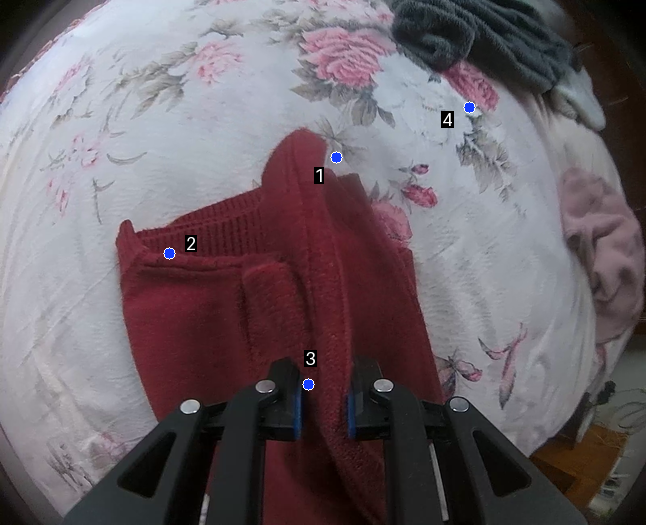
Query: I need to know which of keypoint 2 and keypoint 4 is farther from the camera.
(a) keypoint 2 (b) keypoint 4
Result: (b)
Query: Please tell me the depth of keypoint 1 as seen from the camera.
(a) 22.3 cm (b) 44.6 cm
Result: (a)
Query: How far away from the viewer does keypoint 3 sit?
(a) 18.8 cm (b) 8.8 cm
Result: (b)
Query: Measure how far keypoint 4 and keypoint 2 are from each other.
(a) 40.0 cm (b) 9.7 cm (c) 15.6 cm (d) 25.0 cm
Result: (a)
